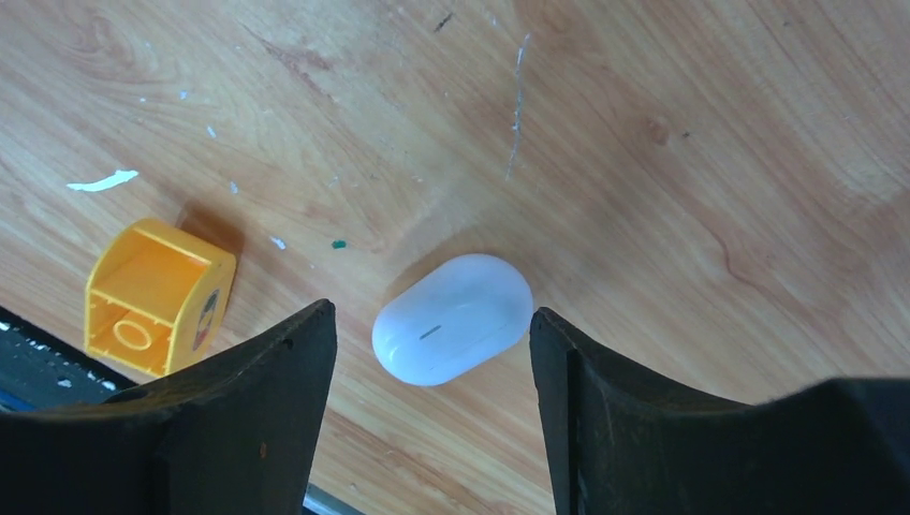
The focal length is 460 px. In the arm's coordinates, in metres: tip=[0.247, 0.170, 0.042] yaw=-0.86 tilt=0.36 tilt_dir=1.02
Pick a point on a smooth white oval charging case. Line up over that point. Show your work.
Smooth white oval charging case: pixel (456, 319)
Where the gripper would land: (437, 290)
Error right in the image: about 0.007 m
Error up in the image: about -0.007 m
Image right, in the arm's axes = (cos(yaw), sin(yaw)) = (cos(-0.86), sin(-0.86)) = (0.652, -0.758)
Image up, in the arm's axes = (-sin(yaw), cos(yaw)) = (0.758, 0.652)
Move = error right * image right + error up * image up = 0.007 * (0.652, -0.758) + (-0.007) * (0.758, 0.652) = (-0.001, -0.010) m
Target = tip + move = (0.247, 0.170) + (-0.001, -0.010) = (0.246, 0.160) m
Distance to move = sqrt((-0.001)^2 + (-0.010)^2) = 0.010 m
Lined up already (within 0.02 m)? 0.010 < 0.02, so yes
